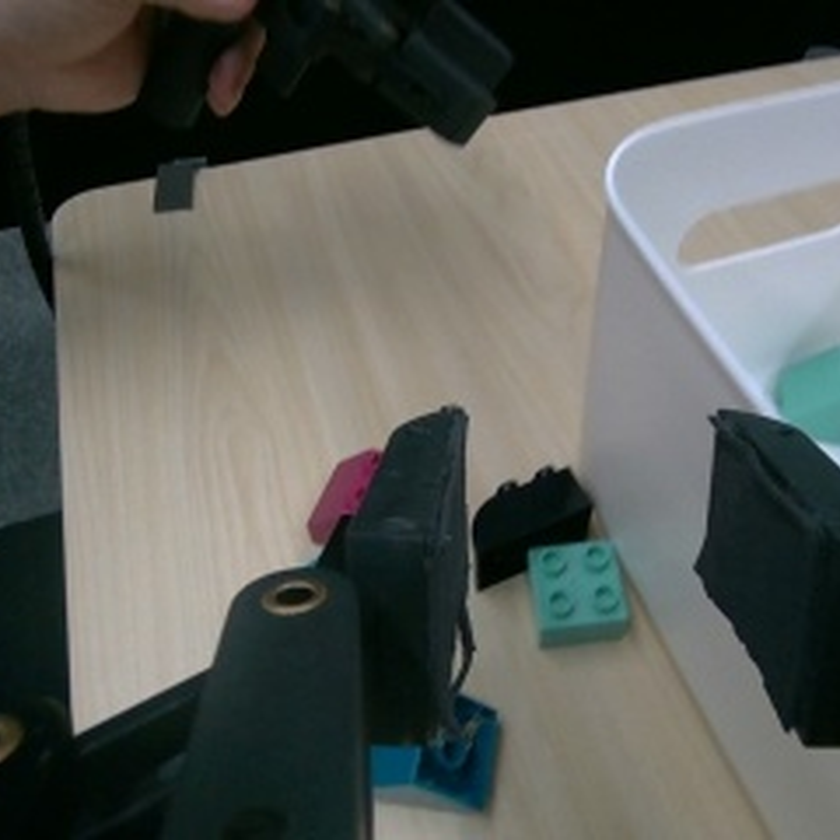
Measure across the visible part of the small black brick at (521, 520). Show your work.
Real size ≈ 2.5 cm
Endpoints: (501, 484), (534, 543)
Apparent size = √((534 − 501)² + (543 − 484)²) = 68 px
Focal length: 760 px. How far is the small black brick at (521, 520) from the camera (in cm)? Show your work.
Distance from the camera = focal length × real size ÷ apparent size = 760 × 2.5 ÷ 68 = 27.9 cm
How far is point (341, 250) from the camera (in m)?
0.409
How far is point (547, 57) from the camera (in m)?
1.086
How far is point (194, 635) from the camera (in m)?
0.274
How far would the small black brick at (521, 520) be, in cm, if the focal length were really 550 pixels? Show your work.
Distance from the camera = focal length × real size ÷ apparent size = 550 × 2.5 ÷ 68 = 20.2 cm
